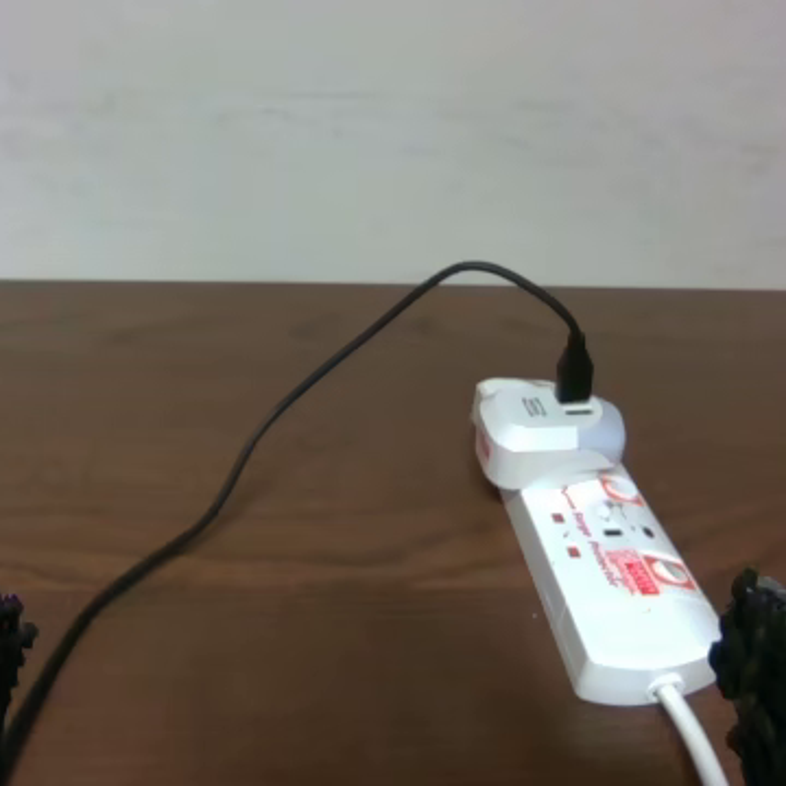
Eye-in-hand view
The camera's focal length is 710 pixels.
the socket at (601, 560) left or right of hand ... Right.
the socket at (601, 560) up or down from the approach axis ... Down.
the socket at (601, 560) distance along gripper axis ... 18cm.
